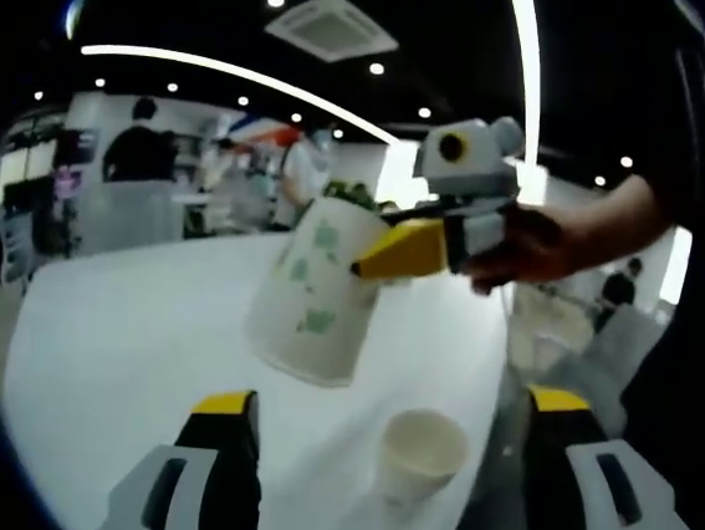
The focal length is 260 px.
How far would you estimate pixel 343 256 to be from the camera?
120 mm

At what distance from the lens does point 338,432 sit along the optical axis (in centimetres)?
28.6

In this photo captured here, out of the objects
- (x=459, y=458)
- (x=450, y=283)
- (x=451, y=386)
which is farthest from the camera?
(x=450, y=283)

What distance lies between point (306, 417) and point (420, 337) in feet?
1.114

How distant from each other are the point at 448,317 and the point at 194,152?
16.239 feet

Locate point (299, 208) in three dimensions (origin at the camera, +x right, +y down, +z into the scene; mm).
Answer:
(-298, -312, 1423)

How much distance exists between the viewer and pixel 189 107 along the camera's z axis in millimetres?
3487

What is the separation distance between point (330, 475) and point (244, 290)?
516 millimetres

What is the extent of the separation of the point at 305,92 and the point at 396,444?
457.1cm

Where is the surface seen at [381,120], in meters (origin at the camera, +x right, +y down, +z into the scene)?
(0.509, -2.981, 4.844)

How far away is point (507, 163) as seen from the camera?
0.580 ft

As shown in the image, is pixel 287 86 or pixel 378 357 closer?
pixel 378 357

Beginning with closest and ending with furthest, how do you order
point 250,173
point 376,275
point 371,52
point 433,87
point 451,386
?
point 376,275, point 451,386, point 371,52, point 433,87, point 250,173

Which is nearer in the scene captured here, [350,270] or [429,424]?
[350,270]

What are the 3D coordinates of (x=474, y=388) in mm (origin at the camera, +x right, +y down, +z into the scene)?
(211, 218, 395)

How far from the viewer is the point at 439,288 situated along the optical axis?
3.108ft

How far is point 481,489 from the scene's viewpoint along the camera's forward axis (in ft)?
0.646

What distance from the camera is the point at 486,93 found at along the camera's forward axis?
274.8 centimetres

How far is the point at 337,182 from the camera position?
0.924m

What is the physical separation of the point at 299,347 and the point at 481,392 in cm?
41.0

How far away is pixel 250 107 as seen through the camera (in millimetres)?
4432

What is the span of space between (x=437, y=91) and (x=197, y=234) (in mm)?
3681

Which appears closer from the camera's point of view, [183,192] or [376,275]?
[376,275]
